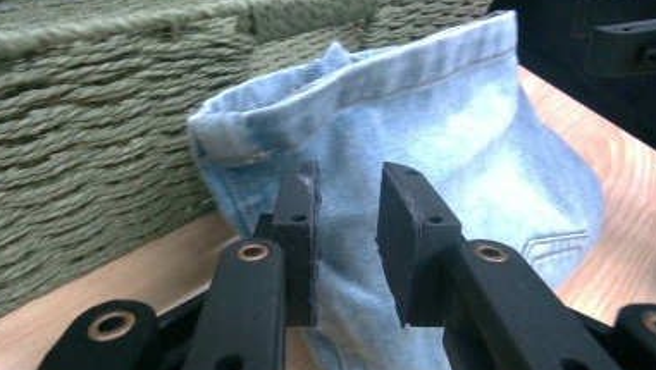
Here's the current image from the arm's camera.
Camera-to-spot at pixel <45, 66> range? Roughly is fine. 11cm
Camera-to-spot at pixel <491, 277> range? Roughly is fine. 7cm
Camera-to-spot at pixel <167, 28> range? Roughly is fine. 13cm
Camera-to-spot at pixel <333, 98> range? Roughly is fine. 11cm
